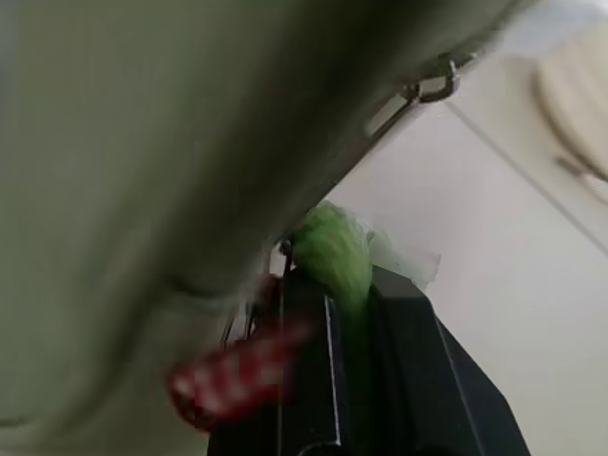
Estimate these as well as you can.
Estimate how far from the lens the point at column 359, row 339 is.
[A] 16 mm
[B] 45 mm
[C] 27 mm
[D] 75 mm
[D]

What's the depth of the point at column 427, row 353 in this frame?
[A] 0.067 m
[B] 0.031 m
[A]

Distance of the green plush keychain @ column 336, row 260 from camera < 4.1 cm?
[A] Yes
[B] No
[B]

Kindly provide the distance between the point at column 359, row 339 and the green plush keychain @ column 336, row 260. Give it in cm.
1.2 cm

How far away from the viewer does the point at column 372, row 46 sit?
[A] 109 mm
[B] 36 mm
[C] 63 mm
[C]

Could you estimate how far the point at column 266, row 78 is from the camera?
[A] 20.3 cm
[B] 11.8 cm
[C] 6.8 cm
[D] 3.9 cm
[C]

